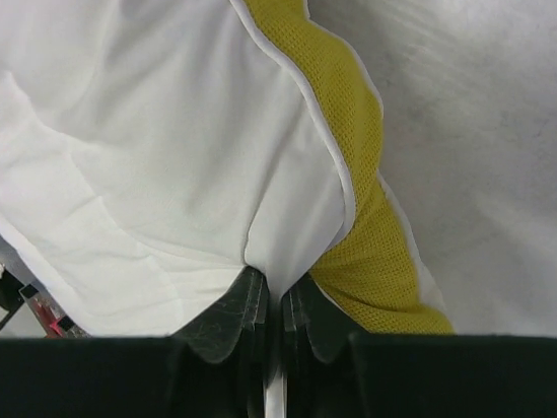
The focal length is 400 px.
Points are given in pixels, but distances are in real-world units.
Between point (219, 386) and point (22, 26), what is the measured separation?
21.7 cm

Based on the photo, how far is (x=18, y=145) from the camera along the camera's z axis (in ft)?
0.735

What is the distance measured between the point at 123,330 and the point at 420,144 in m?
0.202

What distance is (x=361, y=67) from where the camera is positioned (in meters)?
0.130

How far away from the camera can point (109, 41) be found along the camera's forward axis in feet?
0.520

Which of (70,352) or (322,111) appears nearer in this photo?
(70,352)

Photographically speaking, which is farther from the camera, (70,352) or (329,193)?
(329,193)

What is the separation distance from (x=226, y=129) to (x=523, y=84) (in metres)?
0.099

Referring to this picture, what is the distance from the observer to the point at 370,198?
0.134 meters

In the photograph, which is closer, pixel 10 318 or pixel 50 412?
pixel 50 412

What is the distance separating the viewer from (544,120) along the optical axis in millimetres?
129

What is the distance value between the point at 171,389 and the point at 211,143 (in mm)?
127

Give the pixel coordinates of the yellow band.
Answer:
(360, 175)

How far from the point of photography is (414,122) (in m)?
0.155

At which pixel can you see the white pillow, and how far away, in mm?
[137,155], 172 mm

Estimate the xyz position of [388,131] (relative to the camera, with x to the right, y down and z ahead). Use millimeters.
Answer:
(45, -31, 164)

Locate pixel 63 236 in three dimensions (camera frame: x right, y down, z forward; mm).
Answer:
(-126, 17, 234)

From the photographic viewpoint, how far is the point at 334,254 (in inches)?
5.37

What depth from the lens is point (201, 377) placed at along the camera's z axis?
3.9 centimetres
